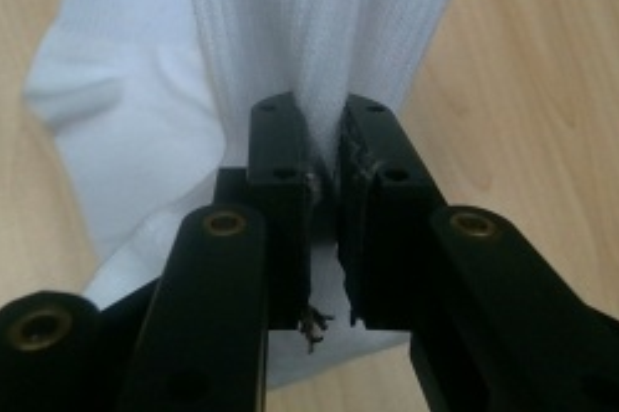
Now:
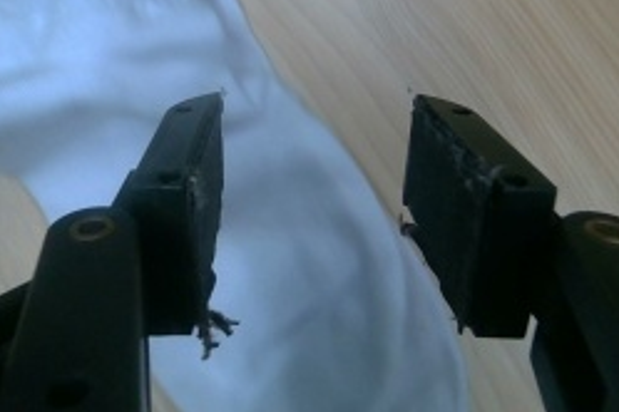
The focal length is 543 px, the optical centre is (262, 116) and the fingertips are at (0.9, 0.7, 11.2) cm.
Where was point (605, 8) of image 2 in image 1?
[440, 116]
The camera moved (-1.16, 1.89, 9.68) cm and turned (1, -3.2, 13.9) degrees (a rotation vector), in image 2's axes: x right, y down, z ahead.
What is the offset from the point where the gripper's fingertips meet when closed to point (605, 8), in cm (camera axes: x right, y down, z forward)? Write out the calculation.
Match in image 1: (440, 116)
Lens distortion: small
Corrected for the turn = (440, 116) rotated by (-1, 3.2, -13.9) degrees = (470, 78)
Shift in x = 470 − 605 = -135 px
Pixels from centre = 470 − 262 = 208 px
Depth = (focal length × move right − pixels from centre × move ahead) / shift = (543 × (-1.16) − 208 × 9.68) / (-135) = (-629.88 − 2013.44) / (-135) = -2643.32 / (-135) = 19.6 cm
Right of the camera = (x − centre x) × depth / focal length = (605 − 262) × 19.6 / 543 = 12.4 cm
Down from the camera = (y − centre y) × depth / focal length = (8 − 116) × 19.6 / 543 = -3.9 cm
From the fingertips = (right, down, depth) − fingertips = (12.4, -3.9, 19.6) − (0.9, 0.7, 11.2) = (11.5, -4.6, 8.4) cm
Is that point where the fingertips would close? no
